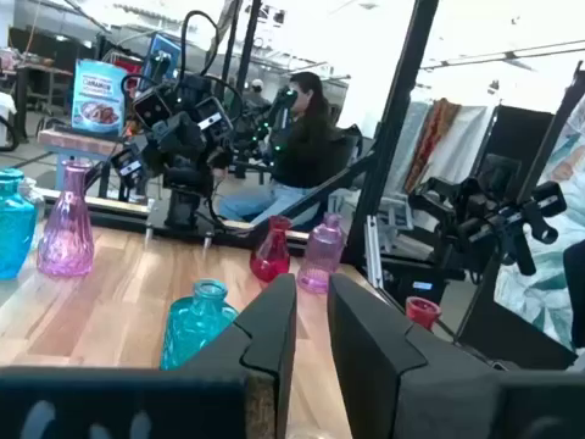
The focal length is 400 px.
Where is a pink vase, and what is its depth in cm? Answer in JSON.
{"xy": [65, 255], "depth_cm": 50.9}
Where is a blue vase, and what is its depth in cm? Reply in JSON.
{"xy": [200, 317], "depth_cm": 33.3}
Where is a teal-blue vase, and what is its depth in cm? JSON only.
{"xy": [3, 215], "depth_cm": 44.4}
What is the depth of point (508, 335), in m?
2.474
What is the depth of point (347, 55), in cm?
423.3
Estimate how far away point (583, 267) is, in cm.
115.0
